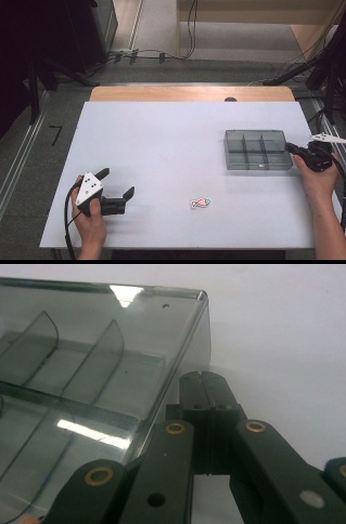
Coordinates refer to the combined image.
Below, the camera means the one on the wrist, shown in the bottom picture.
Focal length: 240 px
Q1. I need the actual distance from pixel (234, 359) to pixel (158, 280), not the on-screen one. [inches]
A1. 4.6 in

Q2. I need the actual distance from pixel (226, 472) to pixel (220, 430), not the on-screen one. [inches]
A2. 0.6 in

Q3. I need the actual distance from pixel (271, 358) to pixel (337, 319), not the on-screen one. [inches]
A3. 2.2 in

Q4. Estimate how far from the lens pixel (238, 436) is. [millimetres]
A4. 70 mm

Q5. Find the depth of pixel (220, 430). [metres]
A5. 0.080 m

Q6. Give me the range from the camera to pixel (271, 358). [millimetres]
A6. 143 mm

